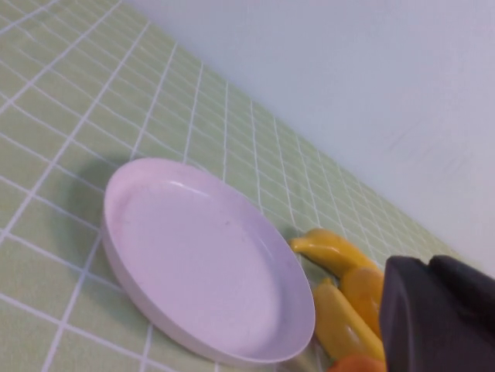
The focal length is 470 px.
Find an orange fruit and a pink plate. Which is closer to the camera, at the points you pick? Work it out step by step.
Orange fruit: pixel (365, 291), depth ≈ 41.1 cm
Pink plate: pixel (202, 260), depth ≈ 34.6 cm
Compare the depths: 34.6 < 41.1
Answer: pink plate
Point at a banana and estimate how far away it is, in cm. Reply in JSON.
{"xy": [329, 249], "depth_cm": 47.0}
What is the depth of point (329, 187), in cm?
67.3
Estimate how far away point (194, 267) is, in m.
0.33
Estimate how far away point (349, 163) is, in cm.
82.0
